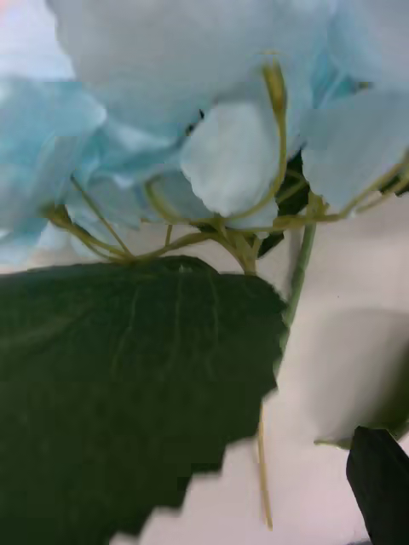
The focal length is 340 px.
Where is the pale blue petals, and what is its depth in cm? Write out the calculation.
Pixel: (214, 129)
Edge pixels: (201, 199), (263, 117)
Size in the image = sqrt((263 - 201)^2 + (199 - 117)^2) = 103 px
Real size: about 2.1 cm
Distance = focal length * real size / size in the image = 340 * 2.1 / 103 = 6.9 cm
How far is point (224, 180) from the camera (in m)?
0.074
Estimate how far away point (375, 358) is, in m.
0.211
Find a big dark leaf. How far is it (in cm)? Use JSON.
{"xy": [119, 375], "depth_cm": 6.1}
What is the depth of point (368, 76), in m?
0.065
